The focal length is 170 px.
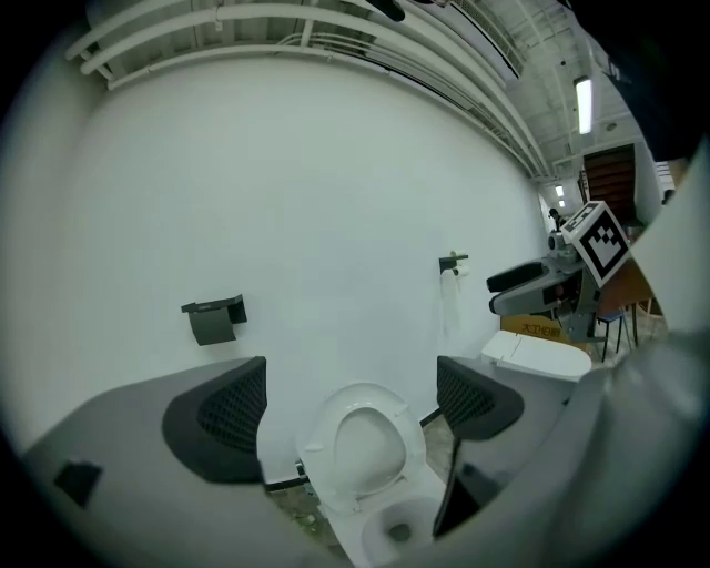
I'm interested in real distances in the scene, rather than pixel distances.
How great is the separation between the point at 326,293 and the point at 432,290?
572 millimetres

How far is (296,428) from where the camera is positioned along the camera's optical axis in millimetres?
569

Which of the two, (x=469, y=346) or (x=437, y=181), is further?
(x=469, y=346)

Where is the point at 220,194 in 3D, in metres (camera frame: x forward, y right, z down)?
(0.463, -0.477, -0.312)

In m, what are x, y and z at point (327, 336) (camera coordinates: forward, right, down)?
(0.628, -0.100, 0.216)

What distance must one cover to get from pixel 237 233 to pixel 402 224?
69.7cm

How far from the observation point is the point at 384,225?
28.56 inches

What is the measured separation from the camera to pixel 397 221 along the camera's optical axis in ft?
2.478

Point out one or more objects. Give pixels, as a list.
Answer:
- seat (365,449)

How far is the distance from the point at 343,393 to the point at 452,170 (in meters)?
1.429

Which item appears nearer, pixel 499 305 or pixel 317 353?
pixel 499 305

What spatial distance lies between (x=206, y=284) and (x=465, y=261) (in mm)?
1352

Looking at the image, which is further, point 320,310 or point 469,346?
point 469,346

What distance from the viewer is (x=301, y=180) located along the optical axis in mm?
577

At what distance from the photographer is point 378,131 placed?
2.349 feet

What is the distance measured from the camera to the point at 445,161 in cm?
93.4

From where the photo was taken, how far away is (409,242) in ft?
2.573

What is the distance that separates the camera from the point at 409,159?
2.619 feet
